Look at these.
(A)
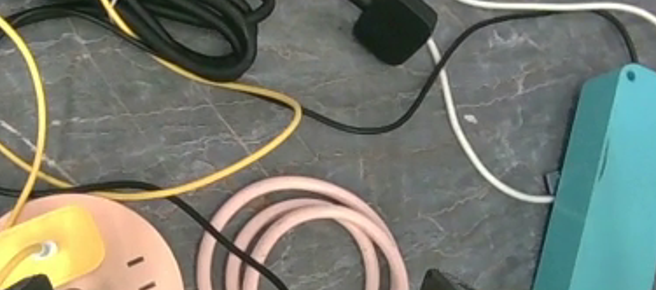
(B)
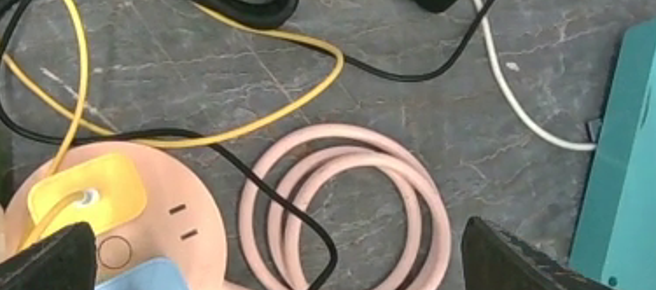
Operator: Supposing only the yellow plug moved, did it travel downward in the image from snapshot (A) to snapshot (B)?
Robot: no
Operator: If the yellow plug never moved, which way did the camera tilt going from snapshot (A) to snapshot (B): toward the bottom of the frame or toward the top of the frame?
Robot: toward the bottom of the frame
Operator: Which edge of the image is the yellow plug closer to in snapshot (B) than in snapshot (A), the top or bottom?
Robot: top
